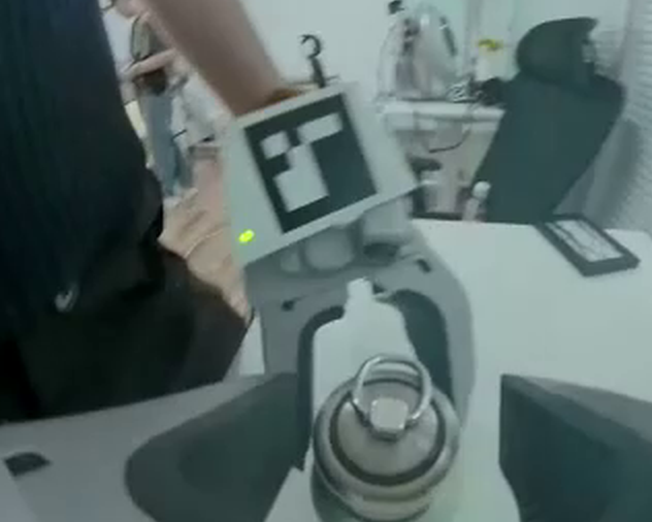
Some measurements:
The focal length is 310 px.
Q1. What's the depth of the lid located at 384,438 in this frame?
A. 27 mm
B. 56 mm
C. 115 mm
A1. C

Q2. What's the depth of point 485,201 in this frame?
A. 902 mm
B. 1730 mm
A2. A

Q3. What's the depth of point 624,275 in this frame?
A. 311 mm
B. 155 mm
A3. A

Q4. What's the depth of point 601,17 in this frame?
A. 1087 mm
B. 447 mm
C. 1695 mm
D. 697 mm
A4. B

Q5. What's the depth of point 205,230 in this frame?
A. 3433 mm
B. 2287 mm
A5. B

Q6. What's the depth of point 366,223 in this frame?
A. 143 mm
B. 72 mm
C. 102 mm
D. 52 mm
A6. A

